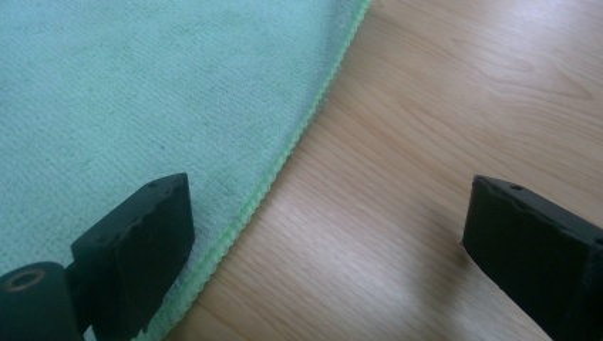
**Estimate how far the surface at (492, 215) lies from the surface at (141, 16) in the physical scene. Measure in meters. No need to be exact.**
0.15

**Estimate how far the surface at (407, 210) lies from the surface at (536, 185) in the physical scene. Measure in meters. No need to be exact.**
0.05

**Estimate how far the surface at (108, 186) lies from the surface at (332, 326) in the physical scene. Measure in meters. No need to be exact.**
0.08

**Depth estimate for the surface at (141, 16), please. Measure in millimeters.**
130

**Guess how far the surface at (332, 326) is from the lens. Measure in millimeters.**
90

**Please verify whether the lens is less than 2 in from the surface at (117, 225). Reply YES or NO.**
NO

